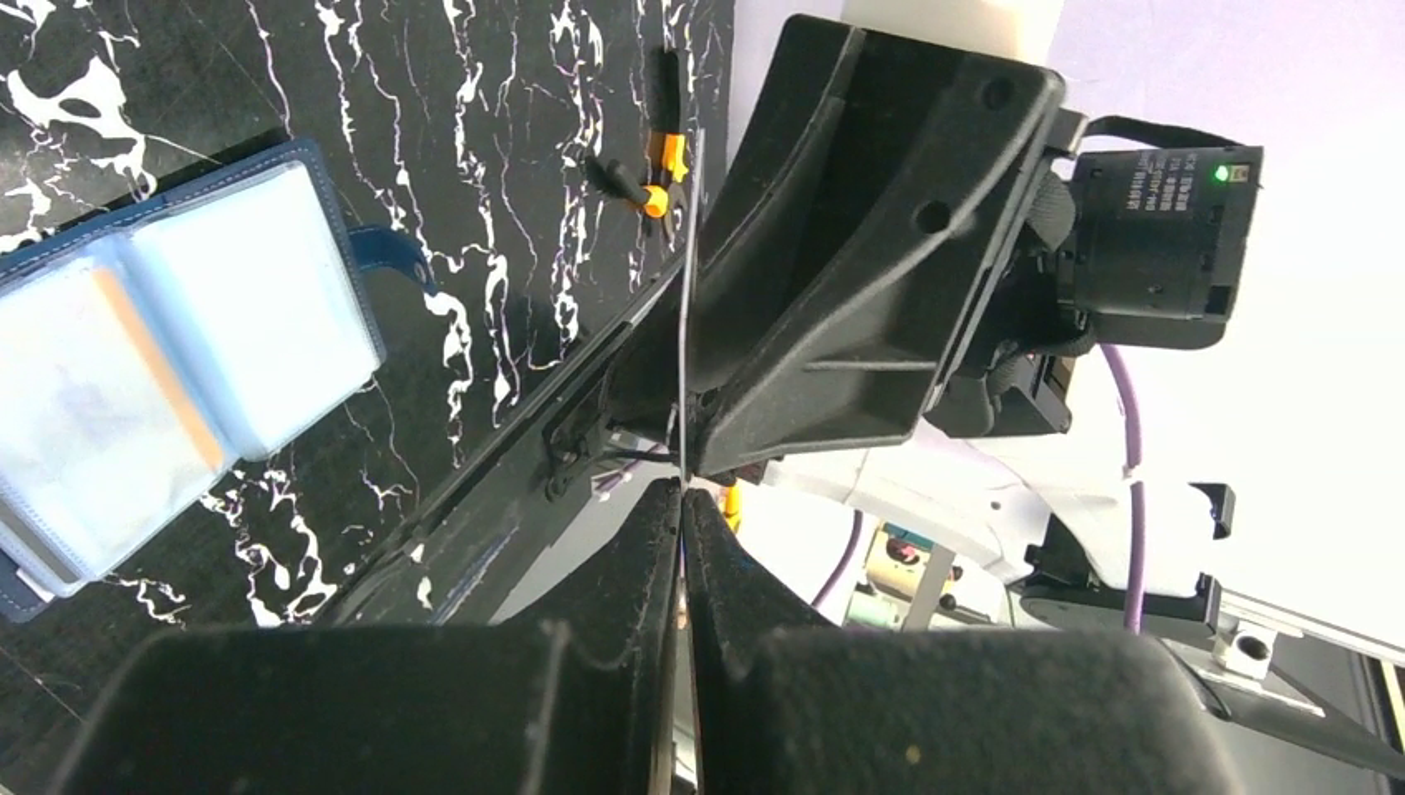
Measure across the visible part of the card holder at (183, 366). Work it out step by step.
Real size ≈ 9.6 cm
Edges: (79, 226), (246, 457)
Apparent size = √((246 − 79)² + (457 − 226)²) = 285 px
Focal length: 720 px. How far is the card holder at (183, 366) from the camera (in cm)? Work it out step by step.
Distance = focal length × real size / apparent size = 720 × 9.6 / 285 = 24.3 cm
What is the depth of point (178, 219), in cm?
22.5
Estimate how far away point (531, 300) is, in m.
0.444
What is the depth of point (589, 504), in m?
0.623
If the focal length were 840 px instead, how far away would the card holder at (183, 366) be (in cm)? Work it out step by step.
Distance = focal length × real size / apparent size = 840 × 9.6 / 285 = 28.3 cm
